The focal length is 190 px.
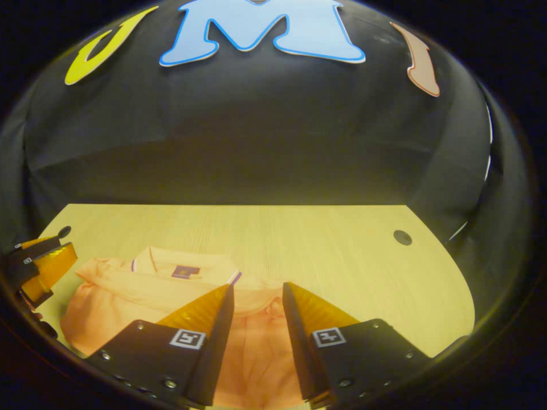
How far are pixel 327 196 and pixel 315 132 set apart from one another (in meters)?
0.176

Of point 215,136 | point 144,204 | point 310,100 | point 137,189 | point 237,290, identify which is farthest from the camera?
point 144,204

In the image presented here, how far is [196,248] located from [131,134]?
0.947 ft

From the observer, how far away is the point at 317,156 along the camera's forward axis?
33.9 centimetres

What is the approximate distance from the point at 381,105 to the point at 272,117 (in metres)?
0.226

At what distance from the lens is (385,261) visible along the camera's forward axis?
0.287m

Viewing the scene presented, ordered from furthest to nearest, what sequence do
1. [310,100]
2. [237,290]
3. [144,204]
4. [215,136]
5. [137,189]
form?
[144,204] > [137,189] > [215,136] > [310,100] > [237,290]

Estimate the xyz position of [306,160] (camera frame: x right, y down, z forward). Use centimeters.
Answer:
(6.5, -9.8, 34.4)

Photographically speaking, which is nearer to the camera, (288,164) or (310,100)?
(310,100)

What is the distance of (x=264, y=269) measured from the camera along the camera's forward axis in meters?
0.265

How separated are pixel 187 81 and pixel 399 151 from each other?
18.39 inches

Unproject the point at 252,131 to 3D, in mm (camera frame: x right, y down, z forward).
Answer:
(-35, -145, 290)

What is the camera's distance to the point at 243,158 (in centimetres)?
32.6

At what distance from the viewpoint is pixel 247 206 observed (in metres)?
0.403

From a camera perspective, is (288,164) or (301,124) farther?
(288,164)

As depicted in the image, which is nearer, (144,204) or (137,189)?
(137,189)

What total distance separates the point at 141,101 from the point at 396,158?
56.1 centimetres

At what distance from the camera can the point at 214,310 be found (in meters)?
0.091

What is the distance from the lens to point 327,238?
0.337 m

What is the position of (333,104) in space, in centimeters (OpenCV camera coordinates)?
(11.1, -20.1, 26.3)

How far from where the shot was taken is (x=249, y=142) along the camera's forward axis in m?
0.305

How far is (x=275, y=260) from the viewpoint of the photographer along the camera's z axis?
0.928 feet

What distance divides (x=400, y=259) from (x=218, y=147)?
0.434 meters
